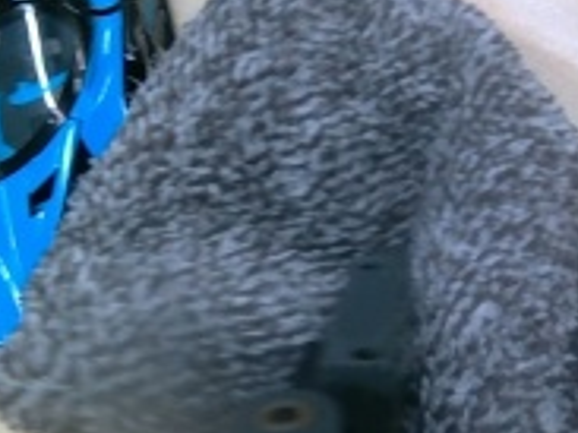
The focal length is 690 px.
point (301, 156) depth value	10 cm
point (266, 295) z-depth	9 cm
depth of point (573, 409)	7 cm
